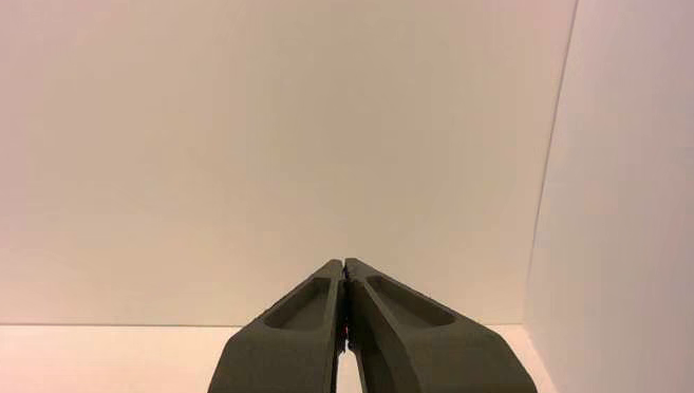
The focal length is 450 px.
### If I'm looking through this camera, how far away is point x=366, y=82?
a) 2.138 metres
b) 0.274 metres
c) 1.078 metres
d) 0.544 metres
d

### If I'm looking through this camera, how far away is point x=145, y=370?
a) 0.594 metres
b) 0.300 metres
a

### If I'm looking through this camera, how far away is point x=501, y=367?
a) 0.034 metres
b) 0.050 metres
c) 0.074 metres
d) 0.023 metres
c

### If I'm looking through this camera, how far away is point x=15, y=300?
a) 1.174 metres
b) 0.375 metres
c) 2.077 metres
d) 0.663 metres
d

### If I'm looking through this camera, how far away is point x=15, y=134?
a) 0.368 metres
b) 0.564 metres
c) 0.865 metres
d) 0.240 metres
b

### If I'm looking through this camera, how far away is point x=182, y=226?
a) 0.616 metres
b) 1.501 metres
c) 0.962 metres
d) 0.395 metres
a

